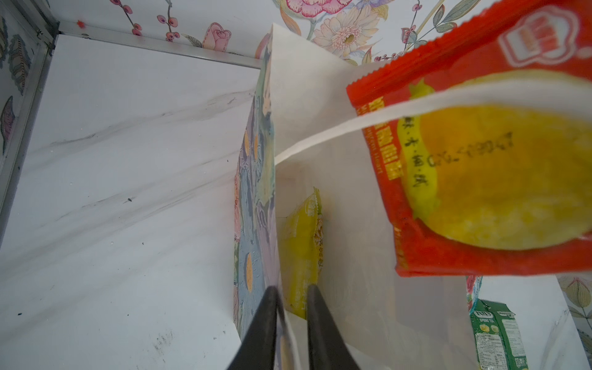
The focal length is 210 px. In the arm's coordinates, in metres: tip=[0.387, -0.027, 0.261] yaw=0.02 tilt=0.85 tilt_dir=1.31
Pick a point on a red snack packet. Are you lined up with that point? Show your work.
Red snack packet: pixel (480, 160)
Spot straight below the gripper: (241, 271)
Error right in the picture ≈ 0.050 m
Error up in the picture ≈ 0.046 m
Picture right, in the arm's axes = (cos(yaw), sin(yaw)) = (cos(0.02), sin(0.02)) = (1.000, 0.020)
Picture up, in the arm's axes = (-sin(yaw), cos(yaw)) = (-0.020, 1.000)
Move = error right × picture right + error up × picture up = 0.050 × (1.000, 0.020) + 0.046 × (-0.020, 1.000) = (0.049, 0.047) m
Target = tip + move = (0.387, -0.027) + (0.049, 0.047) = (0.436, 0.020) m
Distance to move = √(0.049² + 0.047²) = 0.068 m
Lined up (within 0.02 m)? 0.068 ≥ 0.02, so no
